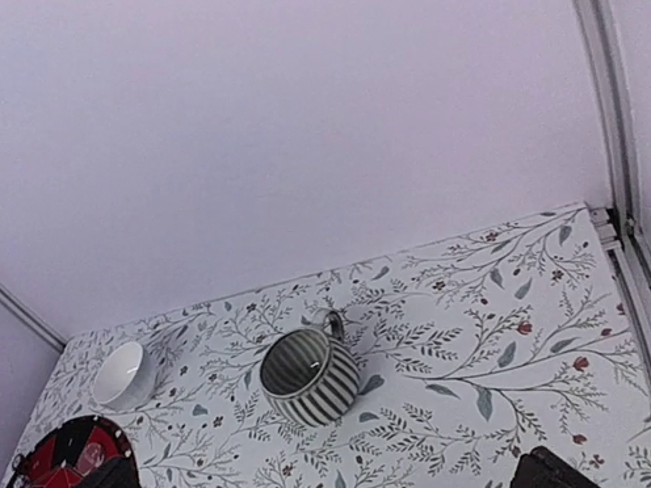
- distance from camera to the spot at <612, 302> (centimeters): 38.1
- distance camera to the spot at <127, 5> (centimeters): 42.0
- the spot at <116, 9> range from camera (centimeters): 42.4
